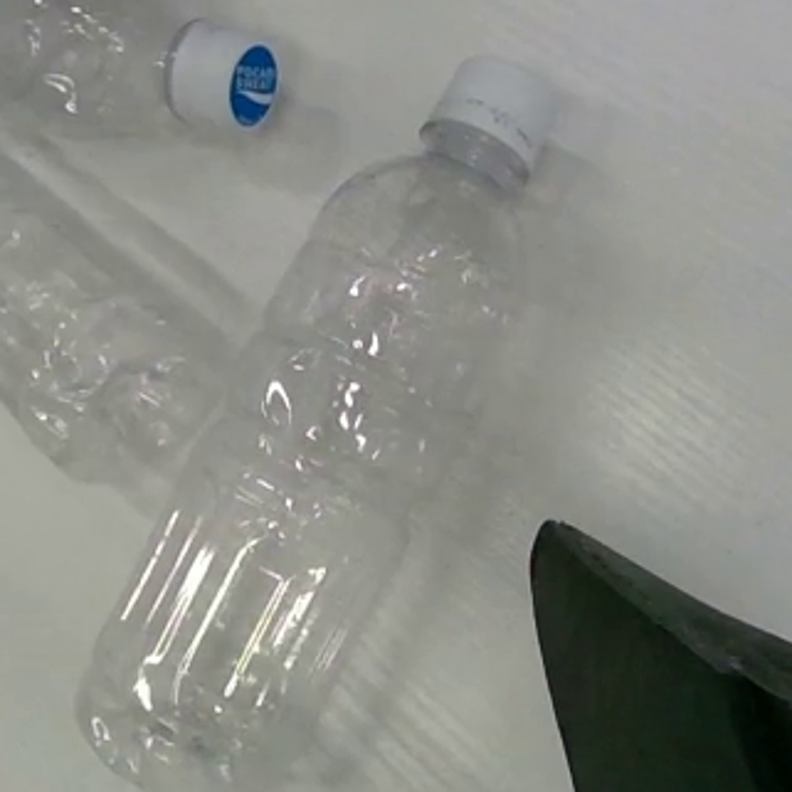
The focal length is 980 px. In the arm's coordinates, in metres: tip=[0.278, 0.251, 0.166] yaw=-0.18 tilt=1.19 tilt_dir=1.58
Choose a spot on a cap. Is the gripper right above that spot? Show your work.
Cap: pixel (223, 72)
Going straight down, the gripper lands at: (492, 612)
Offset right in the picture ~ -0.058 m
Offset up in the picture ~ 0.158 m
Picture right, in the arm's axes = (cos(yaw), sin(yaw)) = (cos(-0.18), sin(-0.18)) = (0.984, -0.179)
Picture up, in the arm's axes = (-sin(yaw), cos(yaw)) = (0.179, 0.984)
Move = offset right * picture right + offset up * picture up = -0.058 * (0.984, -0.179) + 0.158 * (0.179, 0.984) = (-0.029, 0.166) m
New position = tip + move = (0.278, 0.251) + (-0.029, 0.166) = (0.249, 0.417) m
Distance to move = sqrt((-0.029)**2 + 0.166**2) = 0.169 m
Lined up (within 0.02 m)? 0.169 >= 0.02, so no
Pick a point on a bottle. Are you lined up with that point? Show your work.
Bottle: pixel (277, 546)
Going straight down, the gripper lands at: (492, 612)
Offset right in the picture ~ -0.046 m
Offset up in the picture ~ 0.016 m
Picture right, in the arm's axes = (cos(yaw), sin(yaw)) = (cos(-0.18), sin(-0.18)) = (0.984, -0.179)
Picture up, in the arm's axes = (-sin(yaw), cos(yaw)) = (0.179, 0.984)
Move = offset right * picture right + offset up * picture up = -0.046 * (0.984, -0.179) + 0.016 * (0.179, 0.984) = (-0.042, 0.024) m
New position = tip + move = (0.278, 0.251) + (-0.042, 0.024) = (0.236, 0.275) m
Distance to move = sqrt((-0.042)**2 + 0.024**2) = 0.048 m
Lined up (within 0.02 m)? 0.048 >= 0.02, so no
